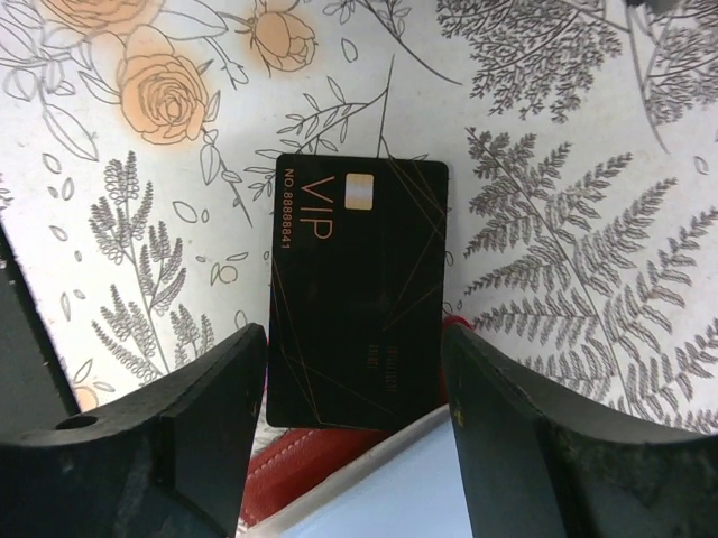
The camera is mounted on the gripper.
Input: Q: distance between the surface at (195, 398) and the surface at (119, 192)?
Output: 9.0 centimetres
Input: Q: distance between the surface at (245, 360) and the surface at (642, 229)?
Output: 13.4 centimetres
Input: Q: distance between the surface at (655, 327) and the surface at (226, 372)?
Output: 14.7 centimetres
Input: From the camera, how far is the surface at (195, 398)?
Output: 8.7 centimetres
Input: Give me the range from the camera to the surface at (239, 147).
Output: 14.9 centimetres
